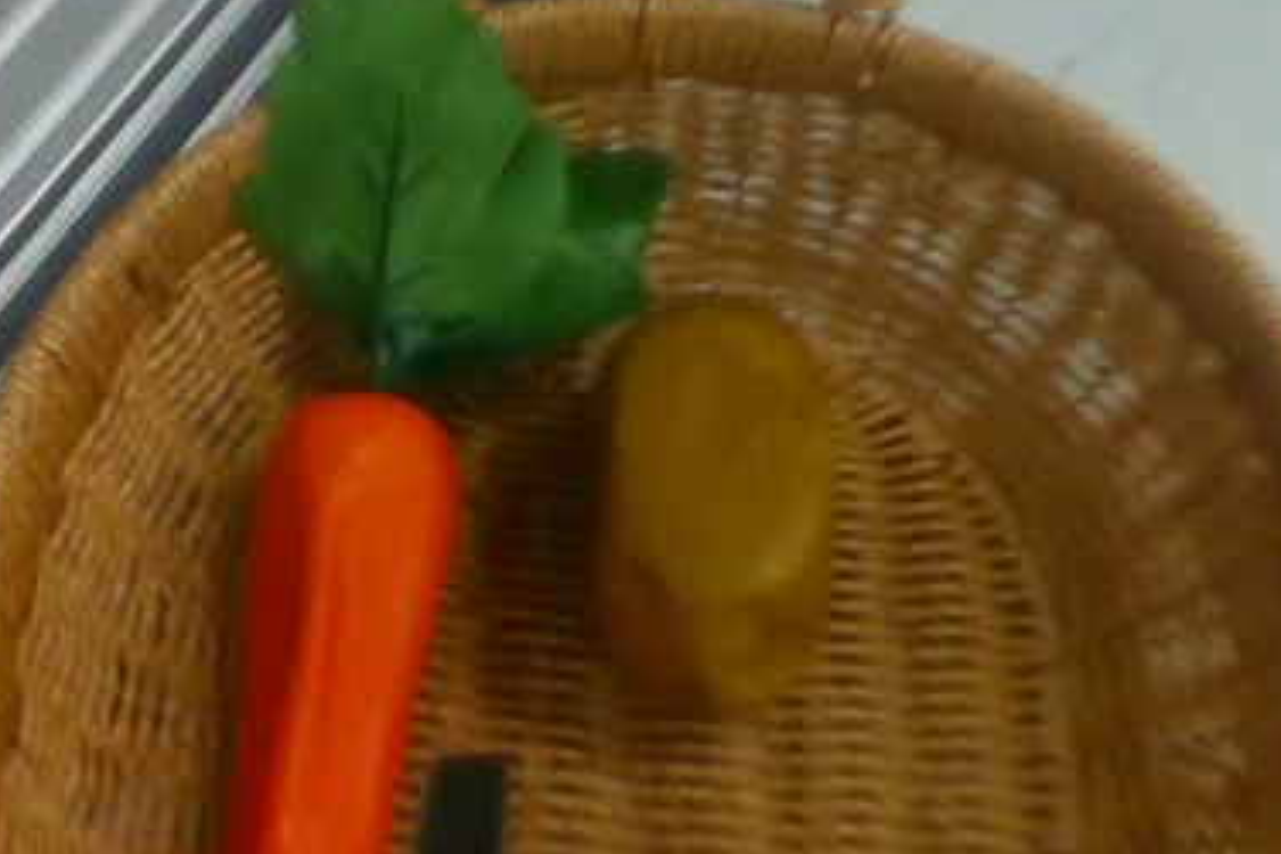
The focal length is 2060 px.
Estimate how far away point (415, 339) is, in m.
0.456
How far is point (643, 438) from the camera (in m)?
0.411
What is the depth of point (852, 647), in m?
0.447
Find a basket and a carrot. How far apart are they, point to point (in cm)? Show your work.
Basket: pixel (1125, 722), depth ≈ 42.9 cm
Carrot: pixel (329, 674), depth ≈ 40.7 cm
Gap across the image ≈ 16.2 cm
Depth gap = 42.9 - 40.7 = 2.2 cm
Distance = sqrt(gap across the image^2 + depth gap^2) = sqrt(16.2^2 + 2.2^2) = 16.3 cm
